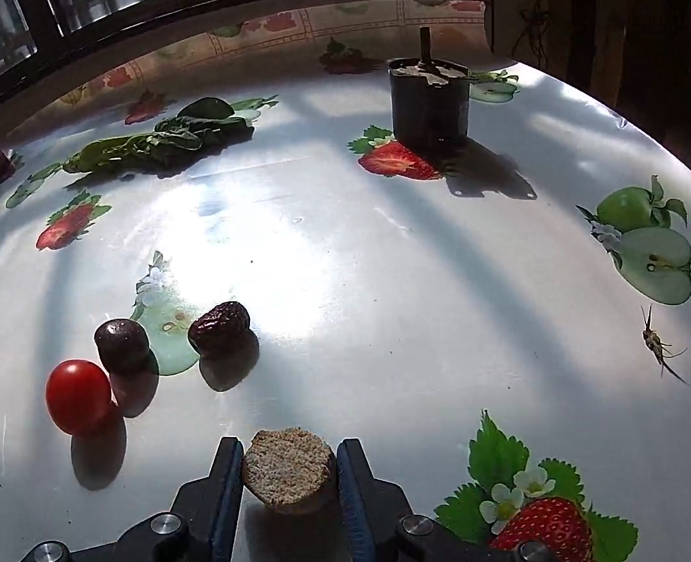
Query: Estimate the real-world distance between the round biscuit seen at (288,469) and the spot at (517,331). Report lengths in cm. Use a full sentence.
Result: The 3D distance between the round biscuit seen at (288,469) and the spot at (517,331) comes to 11 cm.
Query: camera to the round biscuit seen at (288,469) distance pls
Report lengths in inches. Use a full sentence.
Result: From where the picture was taken, the round biscuit seen at (288,469) is about 4 in away.
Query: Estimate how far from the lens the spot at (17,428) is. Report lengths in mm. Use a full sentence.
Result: The camera sees the spot at (17,428) at a depth of 132 mm.
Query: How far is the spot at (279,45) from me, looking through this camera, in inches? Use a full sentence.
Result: Relative to the camera, the spot at (279,45) sits at a depth of 18 in.
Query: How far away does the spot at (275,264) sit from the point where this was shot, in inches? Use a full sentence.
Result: The z-distance from the camera to the spot at (275,264) is 8 in.
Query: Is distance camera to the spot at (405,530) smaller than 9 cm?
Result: Yes
